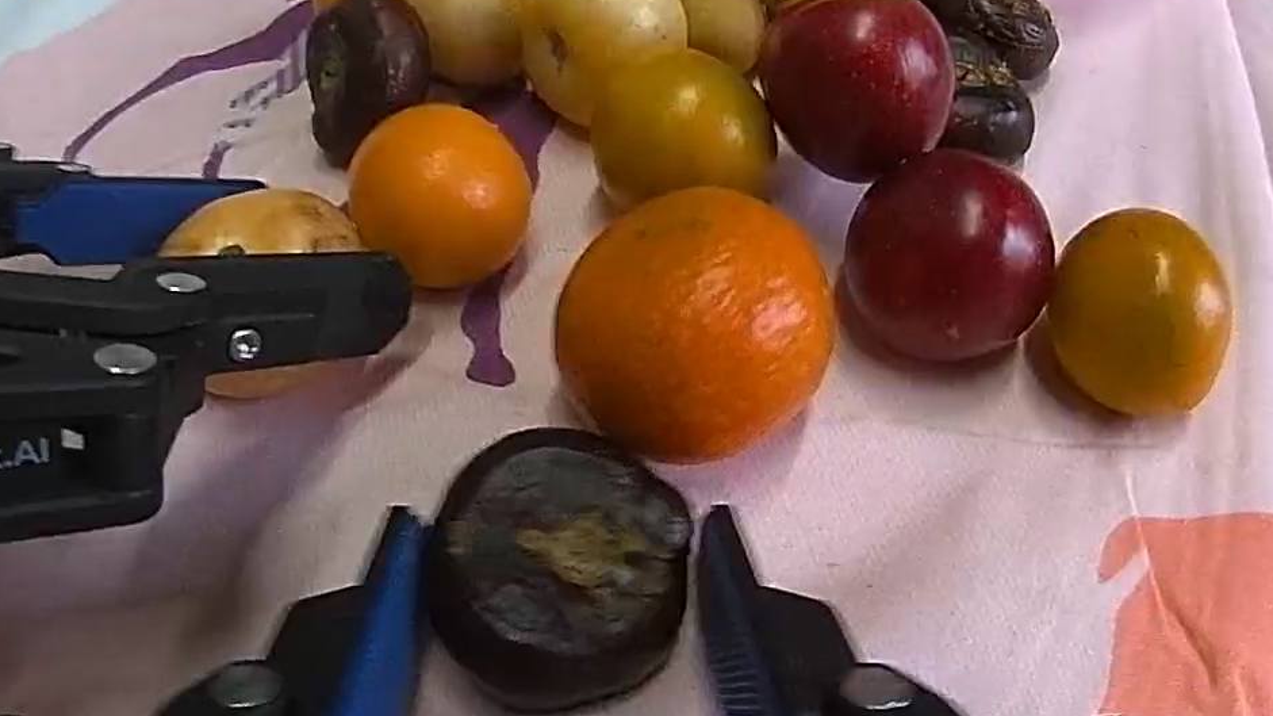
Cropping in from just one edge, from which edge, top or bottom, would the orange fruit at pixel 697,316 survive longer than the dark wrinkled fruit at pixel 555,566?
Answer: bottom
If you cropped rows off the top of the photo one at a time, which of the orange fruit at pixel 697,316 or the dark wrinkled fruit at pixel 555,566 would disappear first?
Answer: the orange fruit
